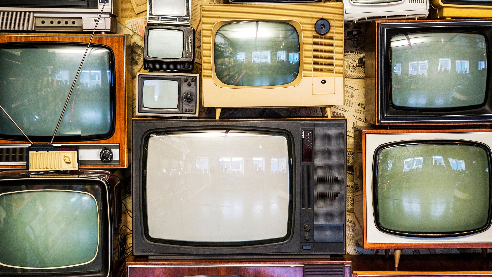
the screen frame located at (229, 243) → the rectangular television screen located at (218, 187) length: 0.21 m
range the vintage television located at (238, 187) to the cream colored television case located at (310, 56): 0.52 m
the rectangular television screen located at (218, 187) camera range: 1.15 m
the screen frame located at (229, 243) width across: 0.53 m
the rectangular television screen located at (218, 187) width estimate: 0.51 m
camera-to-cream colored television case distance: 1.17 m
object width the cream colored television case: 0.49 m
